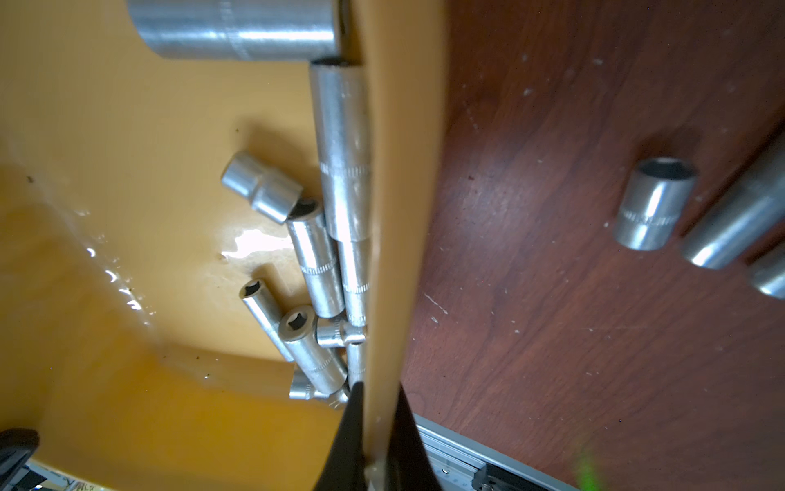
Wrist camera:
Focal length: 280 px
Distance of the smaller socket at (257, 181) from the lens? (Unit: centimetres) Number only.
10.1
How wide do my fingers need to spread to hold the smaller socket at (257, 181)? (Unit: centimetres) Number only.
1.5
